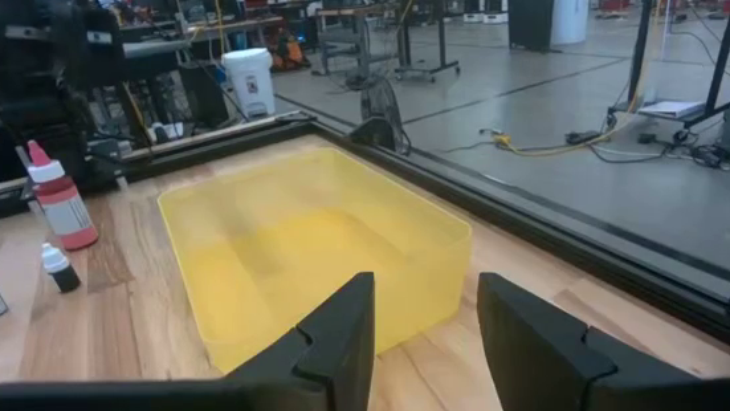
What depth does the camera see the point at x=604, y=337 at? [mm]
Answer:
67 mm.
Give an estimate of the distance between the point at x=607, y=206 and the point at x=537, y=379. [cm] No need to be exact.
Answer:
230 cm.
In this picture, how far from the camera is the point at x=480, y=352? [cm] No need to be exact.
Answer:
28 cm.
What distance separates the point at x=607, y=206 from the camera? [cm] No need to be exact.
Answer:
205 cm.
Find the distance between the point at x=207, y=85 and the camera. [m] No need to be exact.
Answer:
2.91 m.
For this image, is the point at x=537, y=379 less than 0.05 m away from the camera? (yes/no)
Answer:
No.
